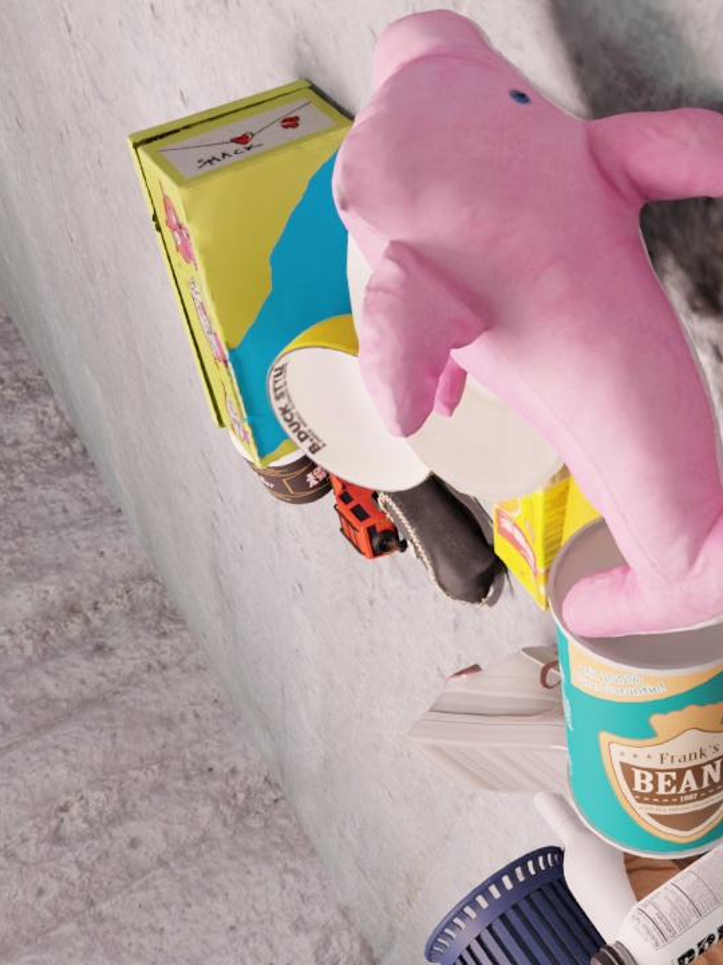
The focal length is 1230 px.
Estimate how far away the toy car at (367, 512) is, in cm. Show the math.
Opposite edges: (334, 475), (383, 557)
Actual size ≈ 7.6 cm
Apparent size = √((383 − 334)² + (557 − 475)²) = 96 px
Distance = focal length × actual size / apparent size = 1230 × 7.6 / 96 = 97.4 cm
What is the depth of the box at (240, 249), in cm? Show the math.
Opposite edges: (191, 115), (296, 452)
Actual size ≈ 22.6 cm
Apparent size = √((296 − 191)² + (452 − 115)²) = 353 px
Distance = focal length × actual size / apparent size = 1230 × 22.6 / 353 = 78.7 cm
